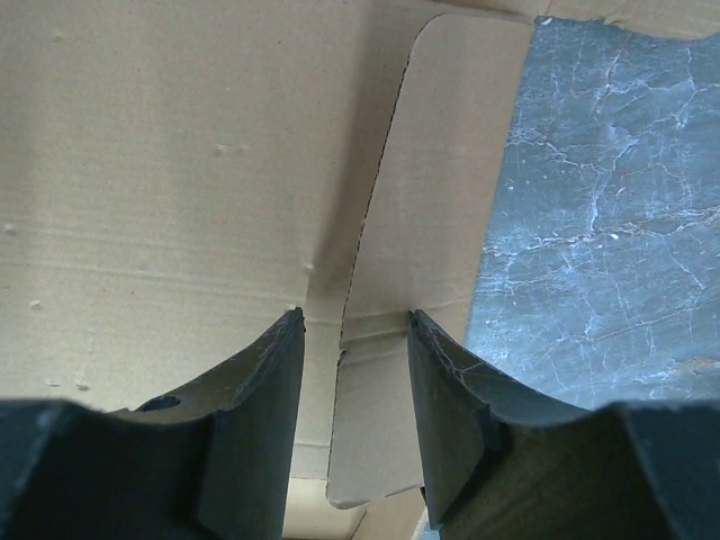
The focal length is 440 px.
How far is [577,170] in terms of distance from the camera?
0.17 meters

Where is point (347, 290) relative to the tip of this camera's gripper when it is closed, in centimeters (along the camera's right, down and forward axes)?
(-0.3, -0.9, 1.8)

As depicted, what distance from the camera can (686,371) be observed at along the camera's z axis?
23.9cm

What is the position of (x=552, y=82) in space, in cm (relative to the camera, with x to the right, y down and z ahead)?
(6.7, -6.5, 15.1)

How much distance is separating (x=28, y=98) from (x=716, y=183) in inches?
9.78

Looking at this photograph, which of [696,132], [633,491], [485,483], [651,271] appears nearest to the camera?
[633,491]

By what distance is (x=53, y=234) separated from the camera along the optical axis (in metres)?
0.15

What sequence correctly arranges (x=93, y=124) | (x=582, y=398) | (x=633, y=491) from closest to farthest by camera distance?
(x=633, y=491) < (x=93, y=124) < (x=582, y=398)

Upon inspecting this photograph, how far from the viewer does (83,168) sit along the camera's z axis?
0.467ft

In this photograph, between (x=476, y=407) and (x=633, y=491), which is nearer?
(x=633, y=491)

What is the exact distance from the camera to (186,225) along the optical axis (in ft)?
0.50

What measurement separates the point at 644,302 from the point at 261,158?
0.19 metres

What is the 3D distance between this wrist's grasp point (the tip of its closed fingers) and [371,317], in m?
0.01

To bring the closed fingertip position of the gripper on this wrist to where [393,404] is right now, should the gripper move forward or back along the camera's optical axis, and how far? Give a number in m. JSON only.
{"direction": "forward", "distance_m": 0.024}

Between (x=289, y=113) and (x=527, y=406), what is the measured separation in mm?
114

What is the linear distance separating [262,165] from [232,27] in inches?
1.65

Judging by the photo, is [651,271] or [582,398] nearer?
[651,271]

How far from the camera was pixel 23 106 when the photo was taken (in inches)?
5.27

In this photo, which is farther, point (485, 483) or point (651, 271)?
point (651, 271)

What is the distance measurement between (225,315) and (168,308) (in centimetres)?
2.1

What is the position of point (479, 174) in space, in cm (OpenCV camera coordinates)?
(4.4, -3.5, 16.1)

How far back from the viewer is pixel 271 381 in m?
0.09

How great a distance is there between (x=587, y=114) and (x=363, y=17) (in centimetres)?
8.7

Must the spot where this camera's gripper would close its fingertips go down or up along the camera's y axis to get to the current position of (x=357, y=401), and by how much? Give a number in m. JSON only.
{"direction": "down", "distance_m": 0.033}

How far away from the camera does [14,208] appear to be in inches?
5.70

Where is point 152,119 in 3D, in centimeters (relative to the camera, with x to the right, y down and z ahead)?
(-6.6, -4.8, 13.9)

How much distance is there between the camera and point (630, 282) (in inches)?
7.96
